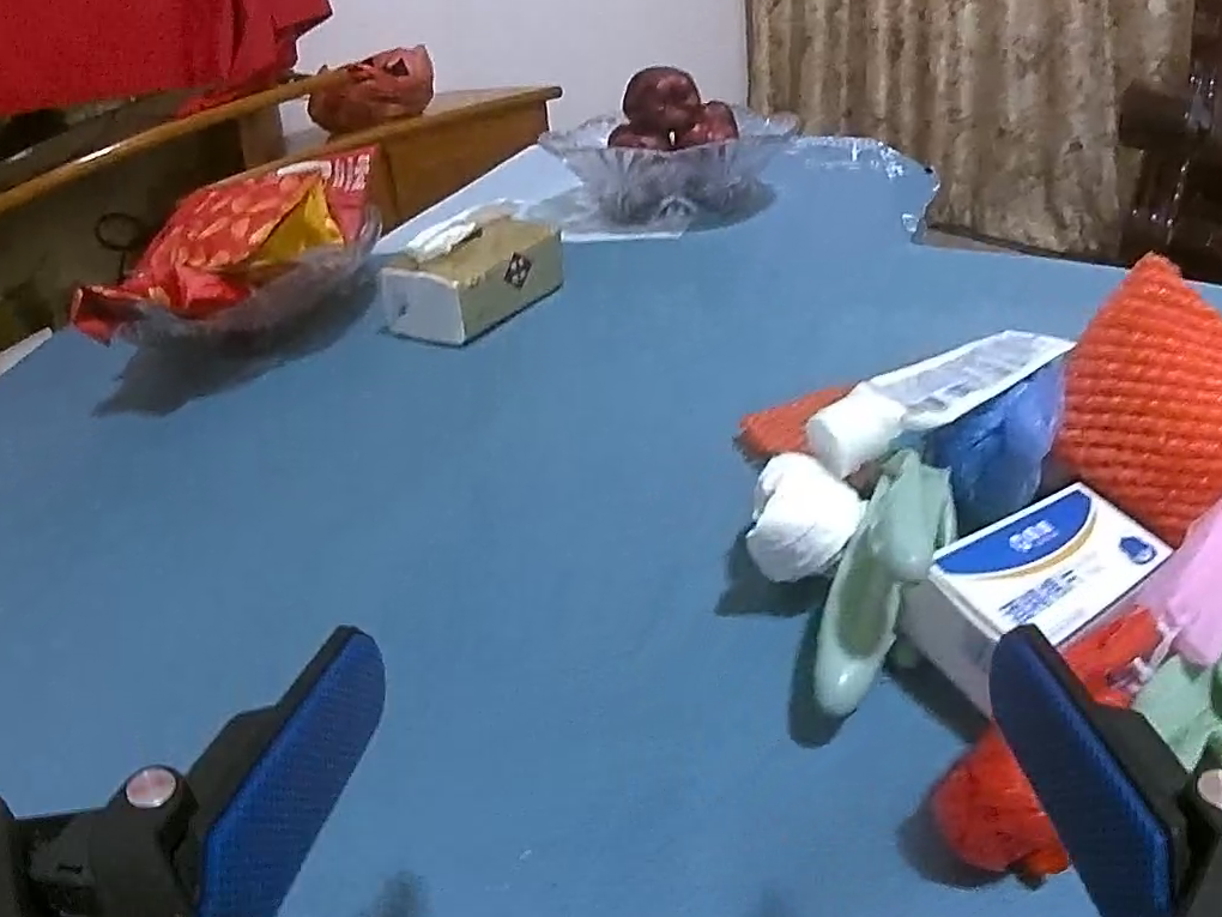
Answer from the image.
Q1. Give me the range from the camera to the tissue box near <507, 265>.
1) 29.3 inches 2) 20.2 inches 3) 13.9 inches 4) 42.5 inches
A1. 2

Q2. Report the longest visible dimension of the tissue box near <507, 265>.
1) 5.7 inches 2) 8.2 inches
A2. 1

